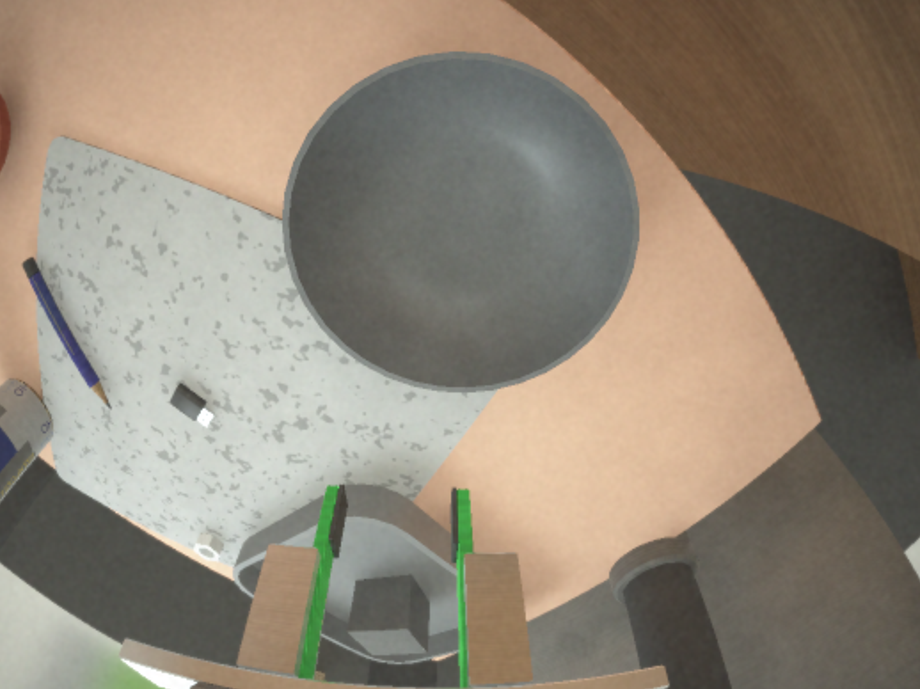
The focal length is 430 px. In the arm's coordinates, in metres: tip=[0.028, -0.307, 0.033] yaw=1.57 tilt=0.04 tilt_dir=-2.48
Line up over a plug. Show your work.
Plug: pixel (190, 405)
Going straight down, the gripper lands at: (416, 357)
Offset right in the image ≈ -0.155 m
Offset up in the image ≈ -0.053 m
Image right, in the arm's axes = (cos(yaw), sin(yaw)) = (cos(1.57), sin(1.57)) = (0.001, 1.000)
Image up, in the arm's axes = (-sin(yaw), cos(yaw)) = (-1.000, 0.001)
Move = offset right * image right + offset up * image up = -0.155 * (0.001, 1.000) + (-0.053) * (-1.000, 0.001) = (0.053, -0.155) m
Target = tip + move = (0.028, -0.307) + (0.053, -0.155) = (0.081, -0.462) m
Distance to move = sqrt(0.053^2 + (-0.155)^2) = 0.164 m
Lined up to begin with (within 0.02 m)? 0.164 >= 0.02, so no
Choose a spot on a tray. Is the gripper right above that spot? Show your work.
Tray: pixel (370, 562)
Going straight down, the gripper lands at: (416, 357)
Offset right in the image ≈ -0.044 m
Offset up in the image ≈ -0.219 m
Image right, in the arm's axes = (cos(yaw), sin(yaw)) = (cos(1.57), sin(1.57)) = (0.001, 1.000)
Image up, in the arm's axes = (-sin(yaw), cos(yaw)) = (-1.000, 0.001)
Move = offset right * image right + offset up * image up = -0.044 * (0.001, 1.000) + (-0.219) * (-1.000, 0.001) = (0.219, -0.044) m
Target = tip + move = (0.028, -0.307) + (0.219, -0.044) = (0.247, -0.351) m
Distance to move = sqrt(0.219^2 + (-0.044)^2) = 0.223 m
Lined up (within 0.02 m)? 0.223 >= 0.02, so no
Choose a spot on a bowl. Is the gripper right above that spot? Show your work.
Bowl: pixel (460, 222)
Going straight down, the gripper lands at: (416, 357)
Offset right in the image ≈ 0.019 m
Offset up in the image ≈ 0.061 m
Image right, in the arm's axes = (cos(yaw), sin(yaw)) = (cos(1.57), sin(1.57)) = (0.001, 1.000)
Image up, in the arm's axes = (-sin(yaw), cos(yaw)) = (-1.000, 0.001)
Move = offset right * image right + offset up * image up = 0.019 * (0.001, 1.000) + 0.061 * (-1.000, 0.001) = (-0.061, 0.019) m
Target = tip + move = (0.028, -0.307) + (-0.061, 0.019) = (-0.033, -0.288) m
Distance to move = sqrt((-0.061)^2 + 0.019^2) = 0.064 m
Lined up (within 0.02 m)? 0.064 >= 0.02, so no
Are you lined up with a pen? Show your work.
Pen: pixel (63, 329)
Going straight down, the gripper lands at: (416, 357)
Offset right in the image ≈ -0.258 m
Offset up in the image ≈ 0.009 m
Image right, in the arm's axes = (cos(yaw), sin(yaw)) = (cos(1.57), sin(1.57)) = (0.001, 1.000)
Image up, in the arm's axes = (-sin(yaw), cos(yaw)) = (-1.000, 0.001)
Move = offset right * image right + offset up * image up = -0.258 * (0.001, 1.000) + 0.009 * (-1.000, 0.001) = (-0.009, -0.258) m
Target = tip + move = (0.028, -0.307) + (-0.009, -0.258) = (0.019, -0.565) m
Distance to move = sqrt((-0.009)^2 + (-0.258)^2) = 0.258 m
Lined up (within 0.02 m)? 0.258 >= 0.02, so no
